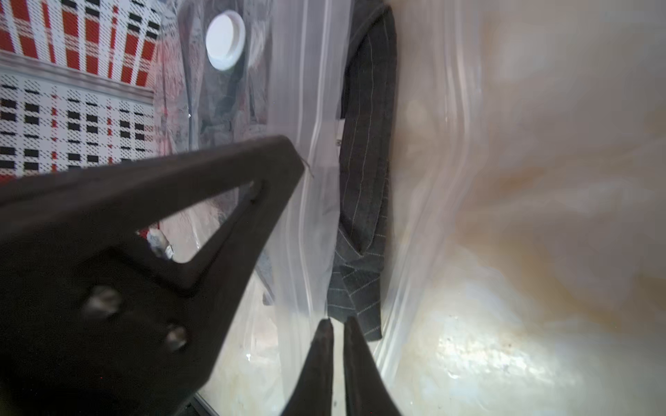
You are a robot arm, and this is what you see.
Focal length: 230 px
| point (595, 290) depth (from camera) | 10 cm. |
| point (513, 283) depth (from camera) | 12 cm. |
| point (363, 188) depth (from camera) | 16 cm. |
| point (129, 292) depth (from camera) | 6 cm. |
